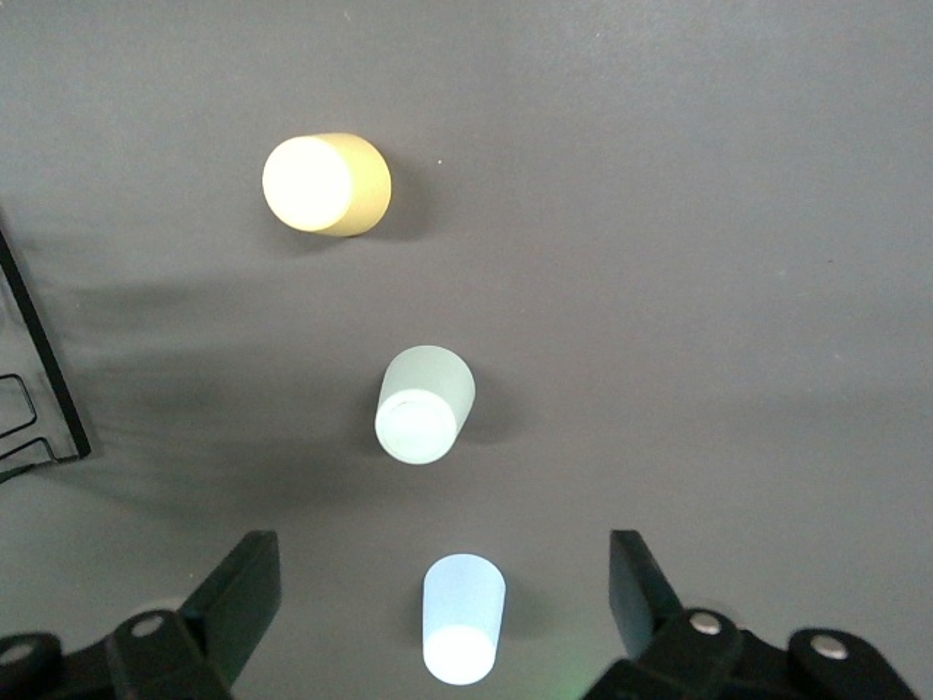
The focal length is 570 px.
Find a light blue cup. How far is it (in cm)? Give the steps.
Position in the image: (462, 620)
Edge pixels: (421, 618), (501, 622)
Apparent size = √((501 − 421)² + (622 − 618)²) = 80 px
Actual size ≈ 6.8 cm
Depth = focal length × actual size / apparent size = 570 × 6.8 / 80 = 48.5 cm
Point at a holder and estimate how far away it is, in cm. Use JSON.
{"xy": [37, 394], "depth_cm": 48.1}
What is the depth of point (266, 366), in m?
0.470
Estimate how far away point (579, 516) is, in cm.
50.2
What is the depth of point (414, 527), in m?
0.509
